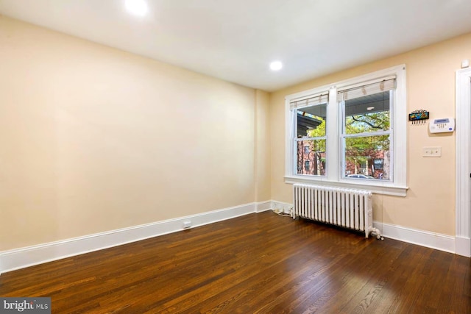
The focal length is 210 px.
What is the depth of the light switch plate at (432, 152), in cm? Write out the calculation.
Edges: (422, 151), (441, 151)
Real size ≈ 25.2 cm
Size in the image = 441 - 422 = 19 px
Depth = focal length · real size / size in the image = 210 · 25.2 / 19 = 278.5 cm
